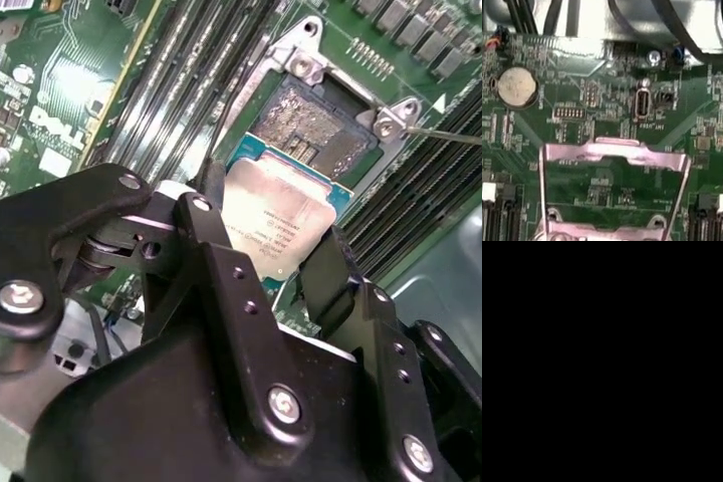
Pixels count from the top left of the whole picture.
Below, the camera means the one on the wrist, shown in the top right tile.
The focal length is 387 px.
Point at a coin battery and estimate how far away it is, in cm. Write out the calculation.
Pixel: (515, 87)
Endpoints: (503, 100), (531, 72)
Size in the image = √((531 − 503)² + (100 − 72)²) = 40 px
Actual size ≈ 2.1 cm
Distance from the camera = focal length × actual size ÷ size in the image = 387 × 2.1 ÷ 40 = 20.3 cm
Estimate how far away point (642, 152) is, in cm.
15.8
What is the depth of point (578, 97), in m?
0.207
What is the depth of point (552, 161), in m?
0.205
